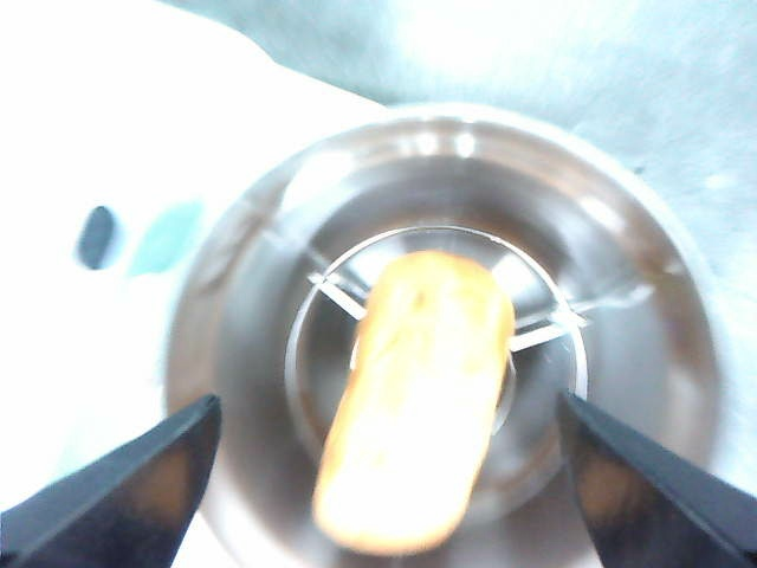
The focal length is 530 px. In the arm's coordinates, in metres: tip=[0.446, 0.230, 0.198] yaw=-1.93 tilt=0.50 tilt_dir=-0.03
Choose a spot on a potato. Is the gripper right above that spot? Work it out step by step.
Potato: at (415, 397)
Spot straight below the gripper: (407, 396)
Gap right in the picture ≈ 0.002 m
Gap up in the picture ≈ 0.001 m
Picture right, in the arm's axes = (cos(yaw), sin(yaw)) = (cos(-1.93), sin(-1.93)) = (-0.352, -0.936)
Picture up, in the arm's axes = (-sin(yaw), cos(yaw)) = (0.936, -0.352)
Move = gap right · picture right + gap up · picture up = 0.002 · (-0.352, -0.936) + 0.001 · (0.936, -0.352) = (0.000, -0.002) m
New position = tip + move = (0.446, 0.230) + (0.000, -0.002) = (0.446, 0.228) m
Distance to move = √(0.000² + (-0.002)²) = 0.002 m
Lined up (within 0.02 m)? 0.002 < 0.02, so yes
